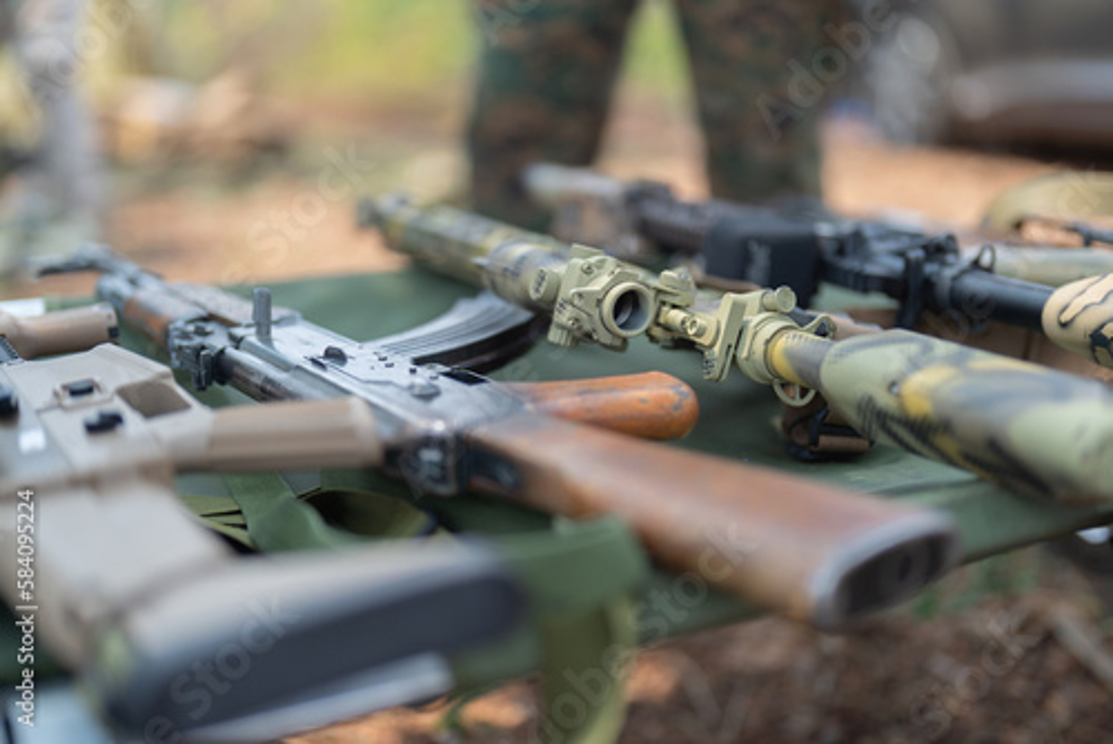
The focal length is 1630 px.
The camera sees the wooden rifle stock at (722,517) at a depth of 63.4 cm.
